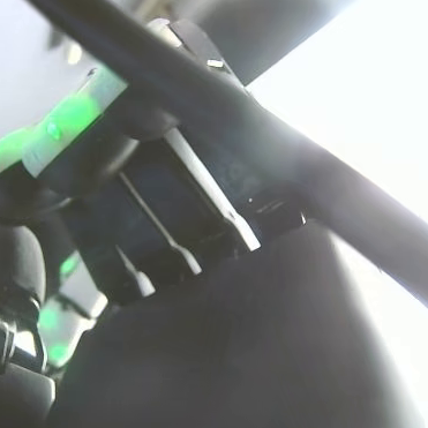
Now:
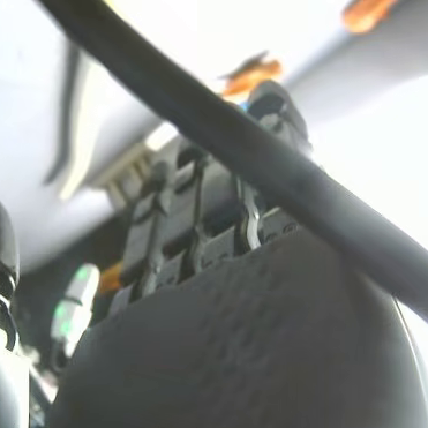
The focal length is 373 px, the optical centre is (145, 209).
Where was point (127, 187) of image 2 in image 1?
hidden
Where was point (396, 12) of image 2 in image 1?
out of view
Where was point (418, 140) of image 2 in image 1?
out of view
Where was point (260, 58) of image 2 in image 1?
out of view
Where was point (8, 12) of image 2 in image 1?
out of view
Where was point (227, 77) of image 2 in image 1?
out of view
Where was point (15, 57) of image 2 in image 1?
out of view
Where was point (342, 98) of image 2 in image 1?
out of view
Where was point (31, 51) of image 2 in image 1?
out of view
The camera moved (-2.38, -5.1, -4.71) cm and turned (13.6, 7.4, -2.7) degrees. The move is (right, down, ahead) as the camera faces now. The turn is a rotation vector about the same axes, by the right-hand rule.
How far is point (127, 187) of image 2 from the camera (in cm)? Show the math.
Match in image 1: hidden, so can't triangulate
Depth ≈ 52.3 cm
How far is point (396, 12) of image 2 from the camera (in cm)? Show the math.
Match in image 1: out of view, so can't triangulate
Depth ≈ 44.4 cm
